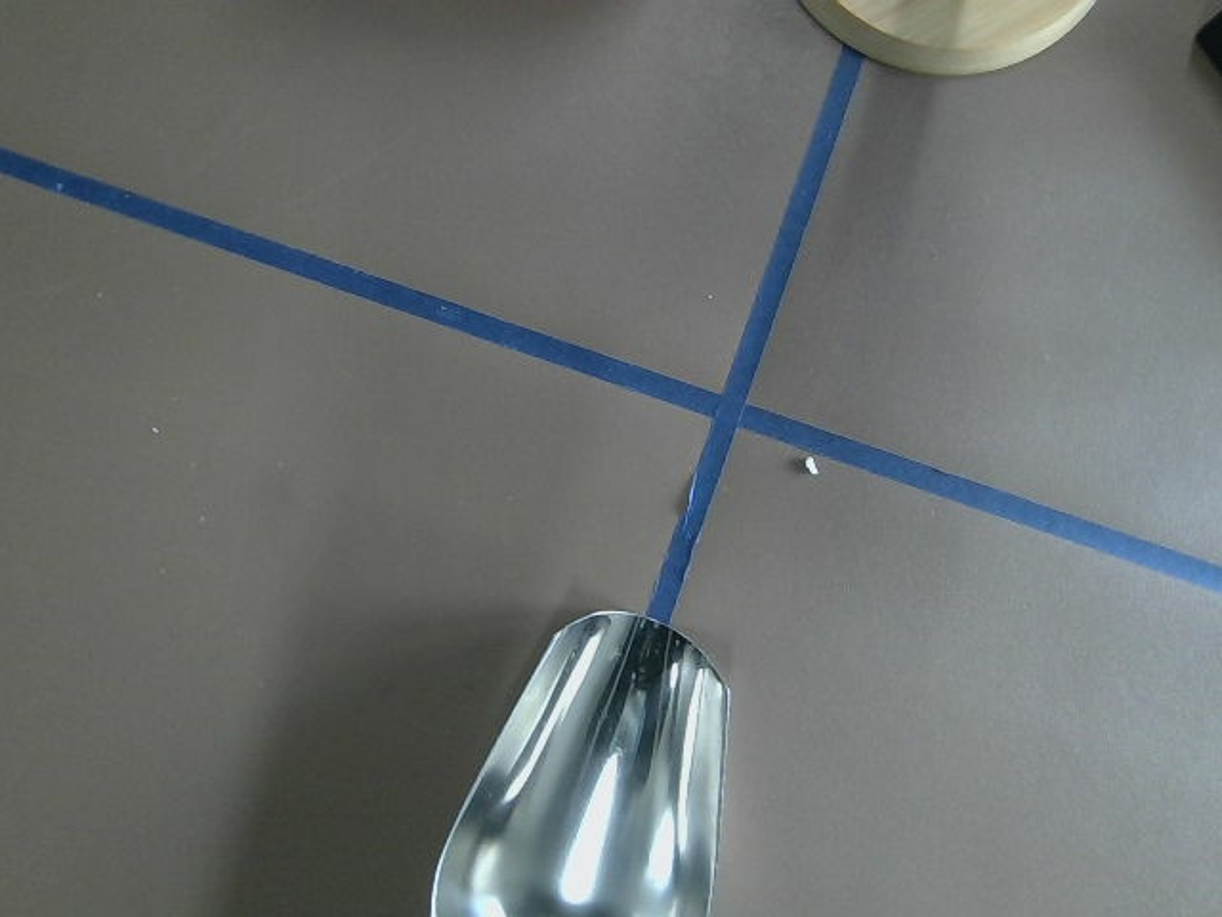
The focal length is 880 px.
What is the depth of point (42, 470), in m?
0.35
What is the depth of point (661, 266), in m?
0.36
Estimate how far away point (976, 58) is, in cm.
35.8
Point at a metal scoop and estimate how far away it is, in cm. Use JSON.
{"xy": [592, 810], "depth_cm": 32.1}
